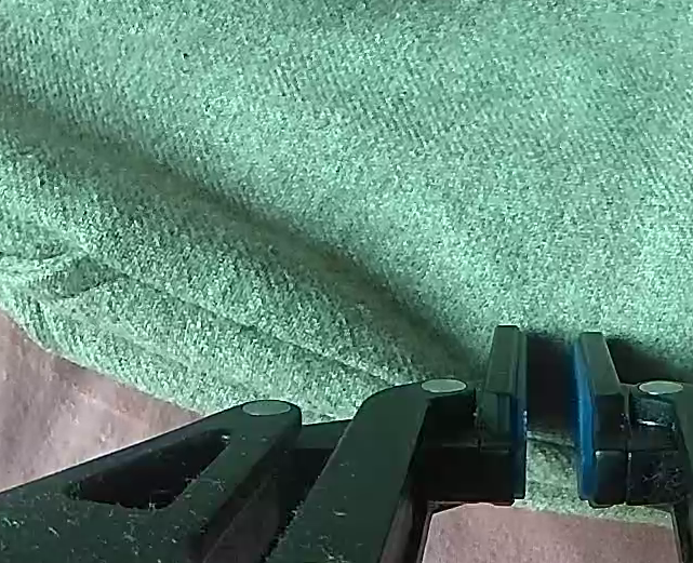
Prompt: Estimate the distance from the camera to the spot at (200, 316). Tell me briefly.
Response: It's 14.7 centimeters away.

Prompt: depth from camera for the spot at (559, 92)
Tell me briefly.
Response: I'd estimate 16.8 centimeters.

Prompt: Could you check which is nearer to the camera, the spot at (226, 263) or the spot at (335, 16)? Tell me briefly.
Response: The closer one is the spot at (226, 263).

